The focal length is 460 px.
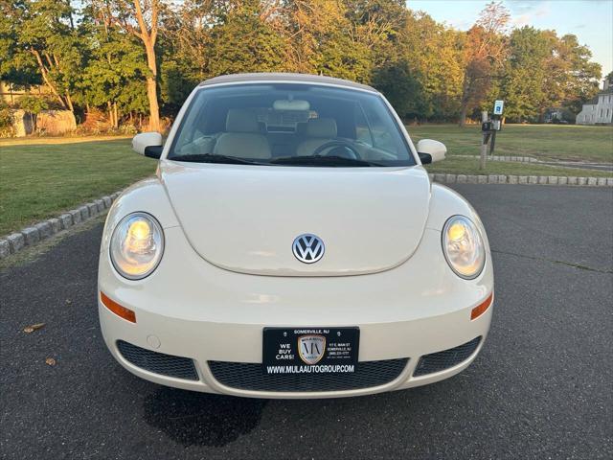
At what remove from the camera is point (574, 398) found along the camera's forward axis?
2119 mm

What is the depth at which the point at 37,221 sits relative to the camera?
488 centimetres

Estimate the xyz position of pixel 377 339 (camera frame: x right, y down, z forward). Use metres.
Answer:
(0.26, 0.39, 1.64)

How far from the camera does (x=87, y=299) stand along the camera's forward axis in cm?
316

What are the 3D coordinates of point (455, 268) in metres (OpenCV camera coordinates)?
(0.61, 0.16, 1.86)

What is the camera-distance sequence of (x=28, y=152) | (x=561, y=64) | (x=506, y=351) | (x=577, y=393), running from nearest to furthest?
(x=577, y=393), (x=506, y=351), (x=28, y=152), (x=561, y=64)

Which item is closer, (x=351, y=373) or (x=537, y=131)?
(x=351, y=373)

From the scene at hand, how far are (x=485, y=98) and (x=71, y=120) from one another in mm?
44881

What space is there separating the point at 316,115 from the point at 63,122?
2764 cm

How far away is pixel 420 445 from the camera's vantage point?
70.7 inches

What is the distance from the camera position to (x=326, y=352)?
1643mm

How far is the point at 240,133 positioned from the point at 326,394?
1635 mm

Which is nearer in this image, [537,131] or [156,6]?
[156,6]

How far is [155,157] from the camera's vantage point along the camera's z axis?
288 centimetres

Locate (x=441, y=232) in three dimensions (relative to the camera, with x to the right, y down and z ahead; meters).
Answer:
(0.57, 0.01, 1.94)

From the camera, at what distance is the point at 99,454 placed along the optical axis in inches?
66.9

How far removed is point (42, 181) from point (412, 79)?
3996 cm

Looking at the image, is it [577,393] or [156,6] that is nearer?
[577,393]

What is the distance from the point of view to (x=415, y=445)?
5.89 feet

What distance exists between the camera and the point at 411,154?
2703mm

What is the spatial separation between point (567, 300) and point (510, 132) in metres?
36.3

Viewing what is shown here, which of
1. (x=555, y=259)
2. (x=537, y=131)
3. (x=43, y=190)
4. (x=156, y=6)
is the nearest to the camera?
(x=555, y=259)

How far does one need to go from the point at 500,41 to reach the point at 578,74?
3277 cm
